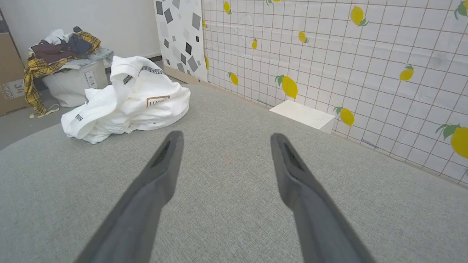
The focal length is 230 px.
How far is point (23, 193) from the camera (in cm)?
31.5
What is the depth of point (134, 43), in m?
2.022
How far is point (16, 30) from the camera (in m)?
1.466
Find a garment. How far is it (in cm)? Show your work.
Position in the image: (142, 103)
Endpoints: (100, 141), (162, 70)
Apparent span = √((162 - 100)² + (141 - 70)²) = 94 px
Physical span ≈ 16.8 cm
Depth = focal length · physical span / apparent span = 230 · 16.8 / 94 = 41.1 cm
